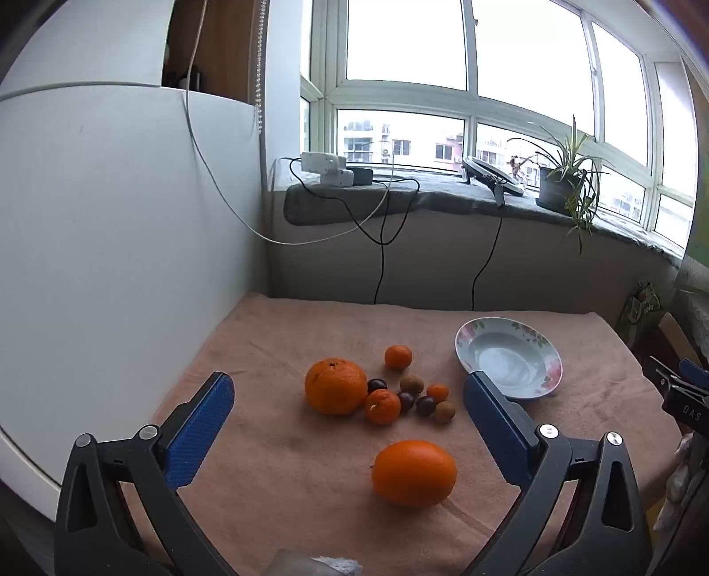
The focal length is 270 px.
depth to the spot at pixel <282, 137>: 60.9 centimetres.
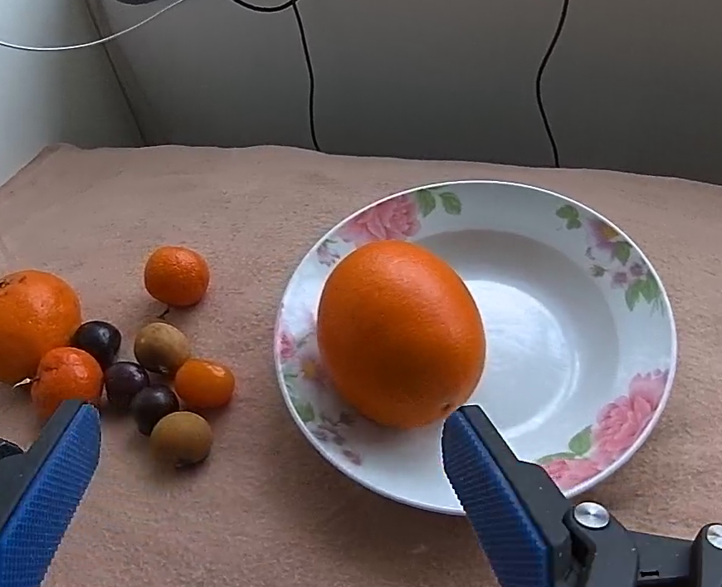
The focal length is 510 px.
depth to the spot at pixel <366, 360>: 18.0 centimetres.
